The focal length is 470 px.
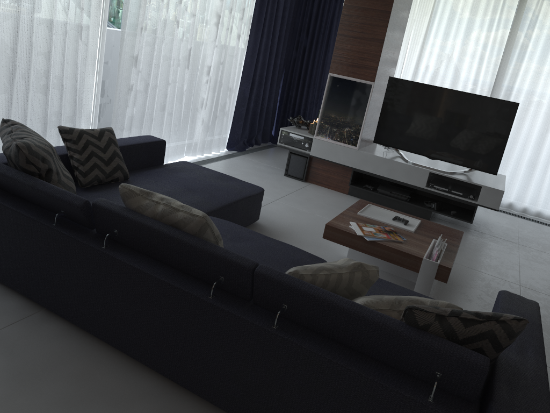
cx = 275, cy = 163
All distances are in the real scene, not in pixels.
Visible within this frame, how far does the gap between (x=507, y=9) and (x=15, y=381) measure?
229 inches

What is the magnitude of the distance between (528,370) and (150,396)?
1381 millimetres

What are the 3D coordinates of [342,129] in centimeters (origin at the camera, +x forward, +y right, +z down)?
(494, 71, -36)

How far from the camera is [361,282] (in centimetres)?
183

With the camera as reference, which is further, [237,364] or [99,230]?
[99,230]

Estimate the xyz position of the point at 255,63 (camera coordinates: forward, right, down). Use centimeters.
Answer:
(596, -25, -126)

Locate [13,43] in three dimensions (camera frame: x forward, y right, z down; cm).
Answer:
(311, -171, -79)

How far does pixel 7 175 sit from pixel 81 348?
0.87 metres

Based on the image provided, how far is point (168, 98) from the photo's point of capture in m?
4.57

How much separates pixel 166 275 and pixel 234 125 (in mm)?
4132

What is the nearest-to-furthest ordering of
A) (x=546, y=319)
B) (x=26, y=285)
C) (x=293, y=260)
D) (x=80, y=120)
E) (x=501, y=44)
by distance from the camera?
(x=26, y=285), (x=293, y=260), (x=546, y=319), (x=80, y=120), (x=501, y=44)

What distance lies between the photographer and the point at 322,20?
21.0ft

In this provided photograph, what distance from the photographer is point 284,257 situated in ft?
8.36

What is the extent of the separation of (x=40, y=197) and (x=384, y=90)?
12.9 feet

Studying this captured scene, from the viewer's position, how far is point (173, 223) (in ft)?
6.40

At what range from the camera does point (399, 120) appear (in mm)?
4855

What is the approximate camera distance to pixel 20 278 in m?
2.25

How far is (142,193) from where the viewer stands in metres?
2.04

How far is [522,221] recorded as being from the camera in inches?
211

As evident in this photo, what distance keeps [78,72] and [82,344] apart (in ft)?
7.35

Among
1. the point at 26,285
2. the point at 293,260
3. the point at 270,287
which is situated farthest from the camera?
the point at 293,260

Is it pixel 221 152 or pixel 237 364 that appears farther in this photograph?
pixel 221 152

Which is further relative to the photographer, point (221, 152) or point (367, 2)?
point (221, 152)
